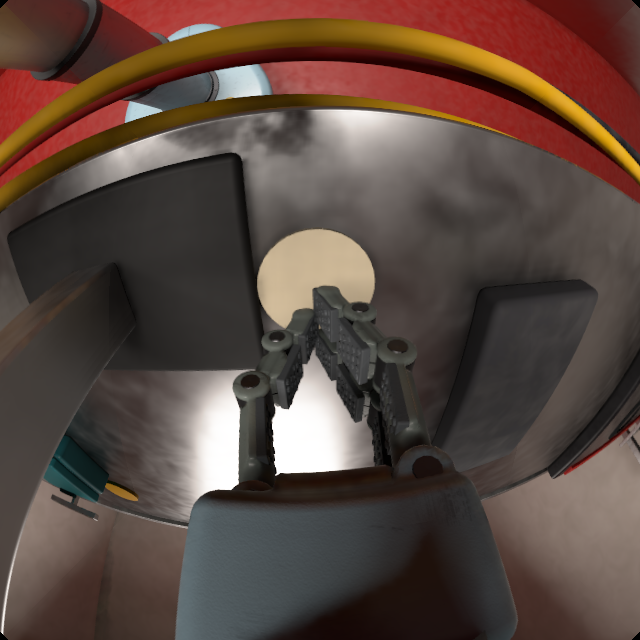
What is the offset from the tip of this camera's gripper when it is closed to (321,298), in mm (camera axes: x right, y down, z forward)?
(2, -15, -17)

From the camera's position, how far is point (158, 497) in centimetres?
47.4

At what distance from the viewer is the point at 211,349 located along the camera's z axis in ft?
0.71

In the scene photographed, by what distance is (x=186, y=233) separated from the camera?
0.534 feet

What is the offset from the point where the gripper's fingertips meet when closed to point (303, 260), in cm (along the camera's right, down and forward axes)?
(-1.0, -4.8, 4.5)

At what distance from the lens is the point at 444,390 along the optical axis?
29.2 cm

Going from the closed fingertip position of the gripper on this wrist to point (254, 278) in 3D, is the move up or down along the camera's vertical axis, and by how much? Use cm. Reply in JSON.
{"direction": "up", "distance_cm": 3.5}

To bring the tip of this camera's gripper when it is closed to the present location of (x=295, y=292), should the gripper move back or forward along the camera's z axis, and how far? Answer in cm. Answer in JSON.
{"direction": "forward", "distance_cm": 5.8}

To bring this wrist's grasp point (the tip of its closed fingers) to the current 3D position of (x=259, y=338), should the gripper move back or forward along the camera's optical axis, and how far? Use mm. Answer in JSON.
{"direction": "forward", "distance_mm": 70}

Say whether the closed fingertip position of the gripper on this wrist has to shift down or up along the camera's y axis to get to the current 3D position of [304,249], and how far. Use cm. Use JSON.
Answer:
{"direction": "up", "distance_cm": 5.5}

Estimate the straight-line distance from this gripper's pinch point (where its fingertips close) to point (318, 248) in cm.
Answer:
6.9

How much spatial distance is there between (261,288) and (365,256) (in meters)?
0.08

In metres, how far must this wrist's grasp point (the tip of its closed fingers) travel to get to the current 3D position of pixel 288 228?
0.08

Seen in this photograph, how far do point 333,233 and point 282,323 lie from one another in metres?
0.08

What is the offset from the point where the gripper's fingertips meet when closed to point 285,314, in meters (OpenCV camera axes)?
(-0.026, -0.009, 0.068)

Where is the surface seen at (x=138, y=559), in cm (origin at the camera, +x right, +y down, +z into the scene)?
(-345.7, 456.1, 279.8)

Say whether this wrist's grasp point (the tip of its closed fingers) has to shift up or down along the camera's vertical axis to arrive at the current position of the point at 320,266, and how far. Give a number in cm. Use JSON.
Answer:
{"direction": "up", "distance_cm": 4.4}

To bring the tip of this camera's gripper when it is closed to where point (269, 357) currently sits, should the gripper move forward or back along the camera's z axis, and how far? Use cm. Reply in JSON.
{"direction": "back", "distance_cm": 3.2}

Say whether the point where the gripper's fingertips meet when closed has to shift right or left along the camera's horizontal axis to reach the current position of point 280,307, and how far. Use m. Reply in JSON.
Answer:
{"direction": "left", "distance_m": 0.029}

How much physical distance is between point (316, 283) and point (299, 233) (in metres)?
0.04
